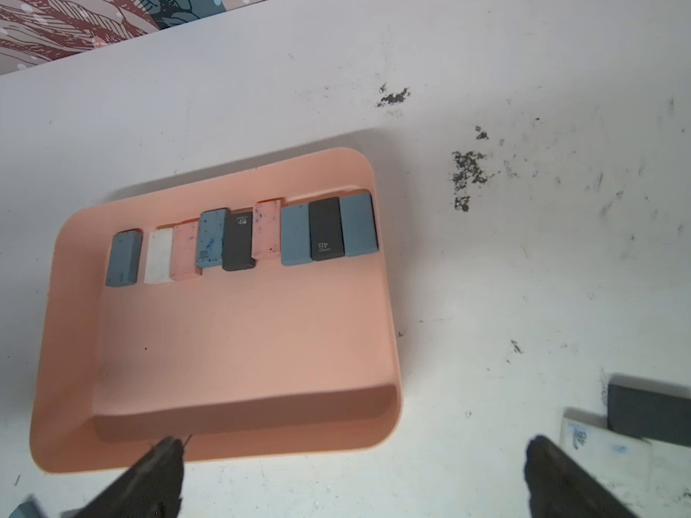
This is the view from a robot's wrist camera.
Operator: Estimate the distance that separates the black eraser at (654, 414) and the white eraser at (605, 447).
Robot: Roughly 3.3 cm
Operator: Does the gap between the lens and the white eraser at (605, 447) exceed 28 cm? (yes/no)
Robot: No
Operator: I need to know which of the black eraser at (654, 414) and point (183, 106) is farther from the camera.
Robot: Point (183, 106)
